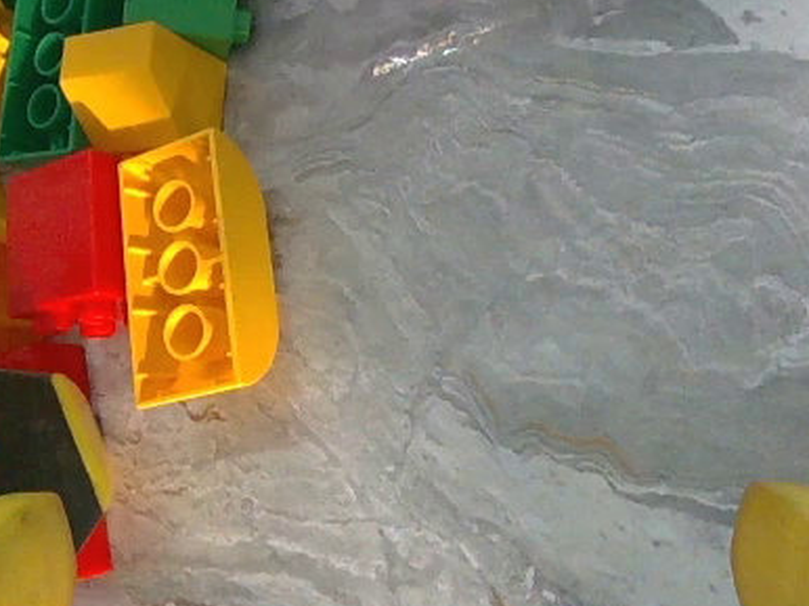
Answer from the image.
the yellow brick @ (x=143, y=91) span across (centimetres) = 4.2
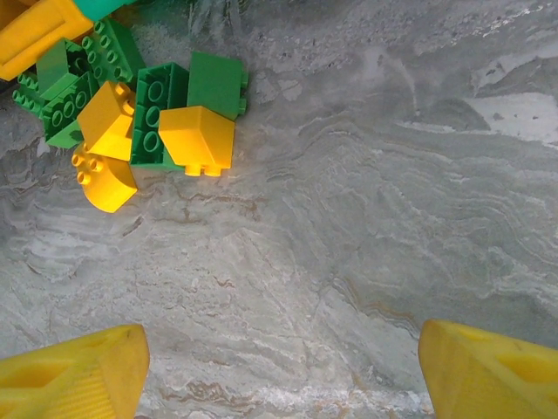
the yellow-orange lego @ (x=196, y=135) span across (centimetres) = 4.0
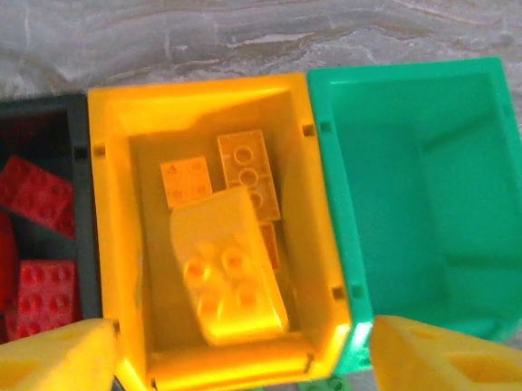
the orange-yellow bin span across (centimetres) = 11.9
